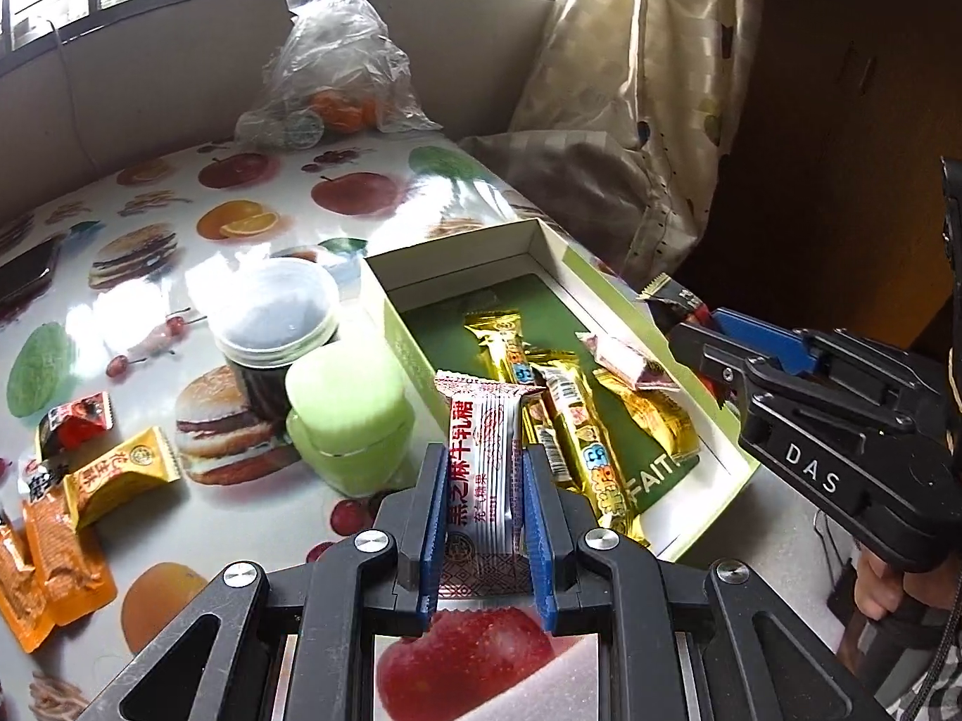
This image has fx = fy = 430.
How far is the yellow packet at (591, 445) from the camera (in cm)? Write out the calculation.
Physical size: about 2.4 cm
Endpoints: (567, 455), (609, 439)
Size in the image = sqrt((609 - 567)^2 + (455 - 439)^2) = 45 px
Distance from the camera = focal length * physical size / size in the image = 430 * 2.4 / 45 = 22.9 cm
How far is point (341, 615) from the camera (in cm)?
5.7
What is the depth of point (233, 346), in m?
0.179
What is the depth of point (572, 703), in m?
0.146
